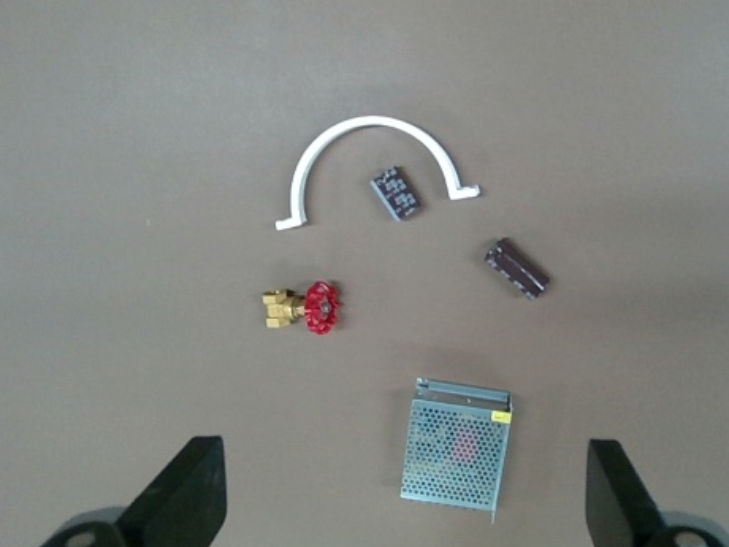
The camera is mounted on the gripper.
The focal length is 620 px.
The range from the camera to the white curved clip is fifty-eight centimetres.
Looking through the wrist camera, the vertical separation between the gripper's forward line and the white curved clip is eight centimetres up.
